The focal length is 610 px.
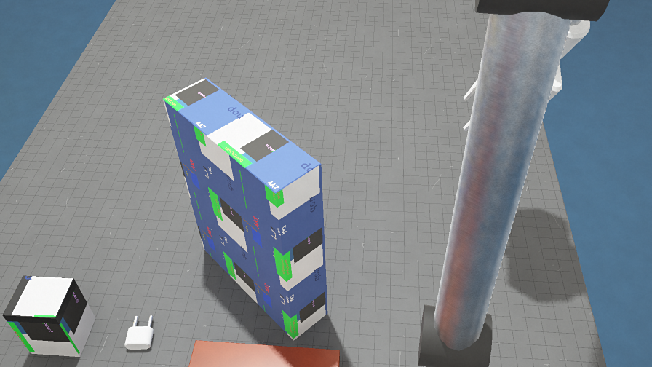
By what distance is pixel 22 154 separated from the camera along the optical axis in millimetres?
1014

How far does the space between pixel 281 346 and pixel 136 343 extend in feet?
0.595

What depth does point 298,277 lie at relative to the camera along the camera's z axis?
0.681 metres

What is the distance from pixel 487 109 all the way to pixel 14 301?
0.599 m

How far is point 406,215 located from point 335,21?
0.557m

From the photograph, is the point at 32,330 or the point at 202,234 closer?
the point at 32,330

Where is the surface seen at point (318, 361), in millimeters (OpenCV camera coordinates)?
(-9, 209, 711)

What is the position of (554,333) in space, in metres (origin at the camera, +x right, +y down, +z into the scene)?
(0.284, 0.187, 0.756)

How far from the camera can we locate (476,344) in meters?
0.538

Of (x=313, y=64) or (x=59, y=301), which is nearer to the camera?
(x=59, y=301)

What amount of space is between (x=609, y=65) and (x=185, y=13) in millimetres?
1613

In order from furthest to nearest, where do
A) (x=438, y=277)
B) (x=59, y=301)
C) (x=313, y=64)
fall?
1. (x=313, y=64)
2. (x=438, y=277)
3. (x=59, y=301)

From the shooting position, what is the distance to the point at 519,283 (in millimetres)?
809

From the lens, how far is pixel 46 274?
0.840m

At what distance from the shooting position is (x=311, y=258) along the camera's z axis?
2.226ft

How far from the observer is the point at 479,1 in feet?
1.010

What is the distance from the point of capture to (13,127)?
205.8 centimetres
